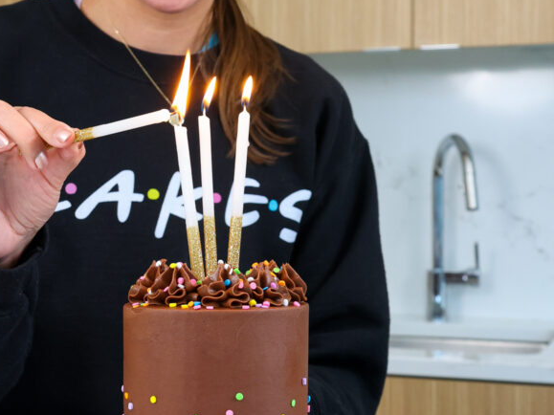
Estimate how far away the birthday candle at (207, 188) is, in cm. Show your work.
Edges: (207, 82), (208, 275)
Actual size ~ 13.9 cm
Size in the image = sqrt((208 - 207)**2 + (275 - 82)**2) = 193 px
Focal length ~ 1050 px
Distance = focal length * actual size / size in the image = 1050 * 13.9 / 193 = 75.6 cm
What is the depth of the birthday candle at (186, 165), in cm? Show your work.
Edges: (184, 57), (197, 278)
Actual size ~ 16.0 cm
Size in the image = sqrt((197 - 184)**2 + (278 - 57)**2) = 221 px
Distance = focal length * actual size / size in the image = 1050 * 16.0 / 221 = 76.0 cm
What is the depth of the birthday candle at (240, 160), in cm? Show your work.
Edges: (246, 78), (231, 268)
Actual size ~ 13.8 cm
Size in the image = sqrt((246 - 231)**2 + (268 - 78)**2) = 191 px
Distance = focal length * actual size / size in the image = 1050 * 13.8 / 191 = 75.9 cm
